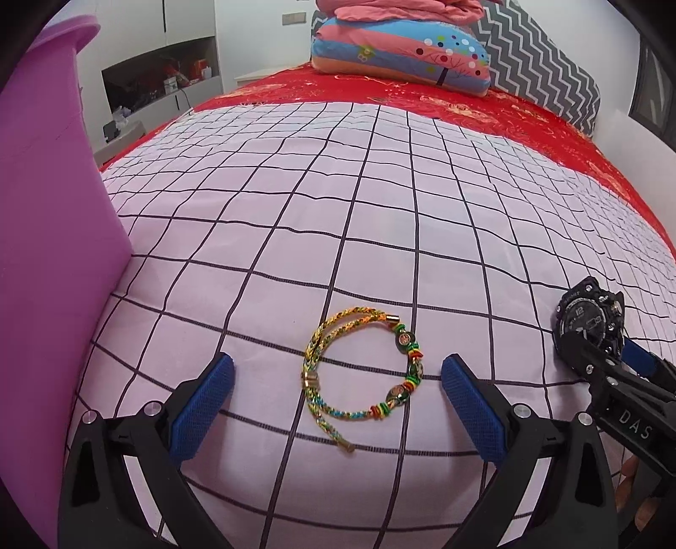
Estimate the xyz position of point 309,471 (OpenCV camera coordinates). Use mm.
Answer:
(-12, 79, 86)

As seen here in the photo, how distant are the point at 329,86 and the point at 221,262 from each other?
0.656m

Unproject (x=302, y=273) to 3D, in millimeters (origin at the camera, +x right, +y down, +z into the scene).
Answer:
(-20, -5, 147)

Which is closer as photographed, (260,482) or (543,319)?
(260,482)

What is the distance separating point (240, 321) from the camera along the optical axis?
0.416ft

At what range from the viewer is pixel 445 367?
0.110 metres

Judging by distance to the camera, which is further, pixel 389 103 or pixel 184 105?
pixel 184 105

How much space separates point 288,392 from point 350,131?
11.86 inches

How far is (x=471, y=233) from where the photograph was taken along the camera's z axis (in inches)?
6.98

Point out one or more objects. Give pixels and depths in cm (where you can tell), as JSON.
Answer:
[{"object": "bracelet", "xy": [362, 375]}, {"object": "bed", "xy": [380, 203], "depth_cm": 19.0}]

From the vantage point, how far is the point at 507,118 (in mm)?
548

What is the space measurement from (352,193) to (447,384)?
0.153 meters

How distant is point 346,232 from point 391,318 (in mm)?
68

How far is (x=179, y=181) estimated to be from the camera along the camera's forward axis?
8.47 inches

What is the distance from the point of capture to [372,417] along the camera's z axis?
102 millimetres

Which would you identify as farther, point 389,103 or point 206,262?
point 389,103

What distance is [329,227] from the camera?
6.69 inches

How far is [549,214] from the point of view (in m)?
0.215
